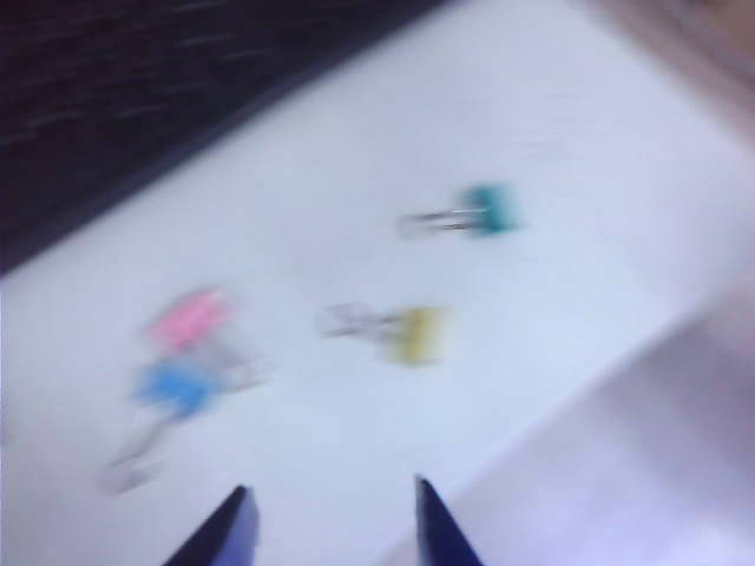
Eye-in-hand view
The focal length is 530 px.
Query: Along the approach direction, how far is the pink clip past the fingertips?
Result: 5.1 inches
